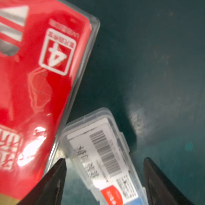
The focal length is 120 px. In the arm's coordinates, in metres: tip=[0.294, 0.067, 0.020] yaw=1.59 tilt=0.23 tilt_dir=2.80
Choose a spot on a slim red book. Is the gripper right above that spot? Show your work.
Slim red book: pixel (6, 89)
Going straight down, the gripper lands at: (99, 167)
Gap right in the picture ≈ -0.064 m
Gap up in the picture ≈ 0.060 m
Picture right, in the arm's axes = (cos(yaw), sin(yaw)) = (cos(1.59), sin(1.59)) = (-0.019, 1.000)
Picture up, in the arm's axes = (-sin(yaw), cos(yaw)) = (-1.000, -0.019)
Move = gap right · picture right + gap up · picture up = -0.064 · (-0.019, 1.000) + 0.060 · (-1.000, -0.019) = (-0.059, -0.065) m
Target = tip + move = (0.294, 0.067) + (-0.059, -0.065) = (0.235, 0.002) m
Distance to move = √((-0.059)² + (-0.065)²) = 0.088 m
Lined up (within 0.02 m)? 0.088 ≥ 0.02, so no
